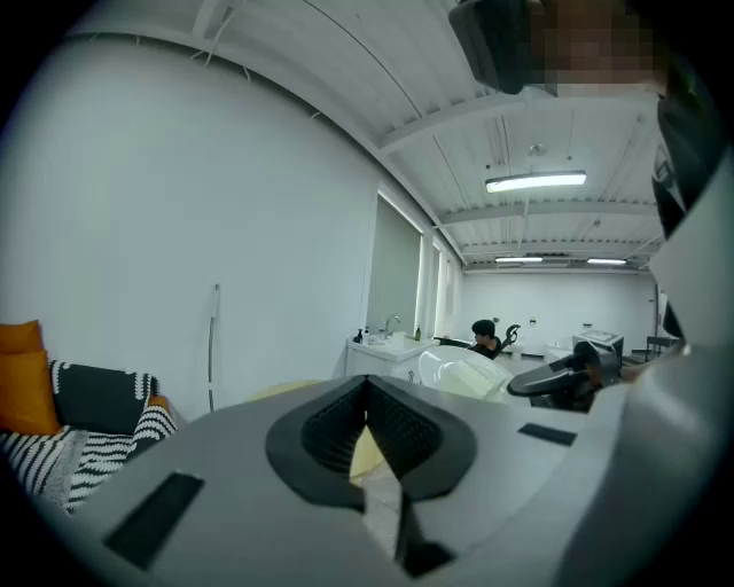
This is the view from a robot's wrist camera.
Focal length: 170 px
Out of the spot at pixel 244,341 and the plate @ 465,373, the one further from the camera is the spot at pixel 244,341.
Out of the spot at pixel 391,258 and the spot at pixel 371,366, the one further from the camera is the spot at pixel 391,258.
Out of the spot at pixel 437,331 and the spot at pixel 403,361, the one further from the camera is the spot at pixel 437,331.
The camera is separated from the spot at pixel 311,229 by 1.19m.
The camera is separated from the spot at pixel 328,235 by 1.30m.
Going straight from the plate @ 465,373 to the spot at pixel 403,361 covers 1.17m.
